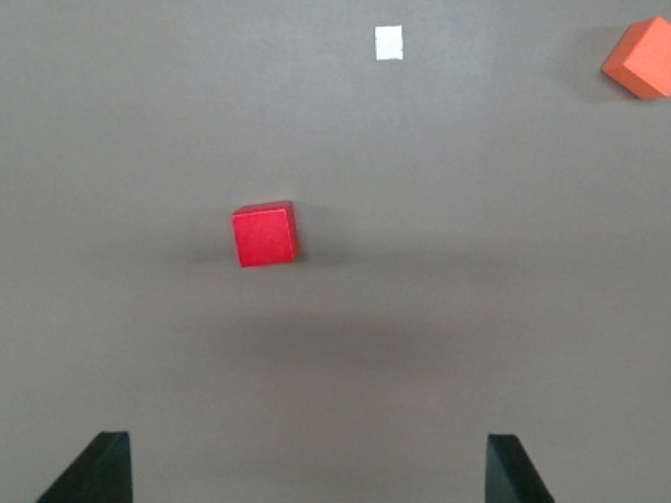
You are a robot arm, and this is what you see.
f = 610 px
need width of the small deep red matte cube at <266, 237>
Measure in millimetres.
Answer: Around 53 millimetres.
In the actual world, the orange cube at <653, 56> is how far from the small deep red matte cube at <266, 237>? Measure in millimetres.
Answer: Around 363 millimetres.
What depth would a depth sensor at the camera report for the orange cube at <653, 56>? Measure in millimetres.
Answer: Around 505 millimetres.
